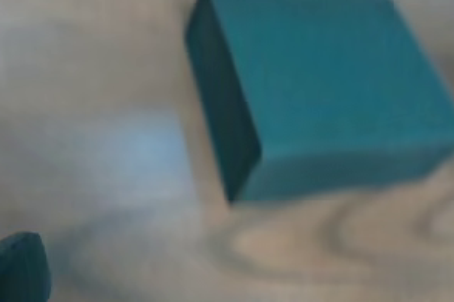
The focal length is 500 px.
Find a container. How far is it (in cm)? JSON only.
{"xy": [325, 83], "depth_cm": 39.9}
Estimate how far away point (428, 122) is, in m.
0.41
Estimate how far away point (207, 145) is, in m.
0.42
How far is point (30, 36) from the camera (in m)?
0.43
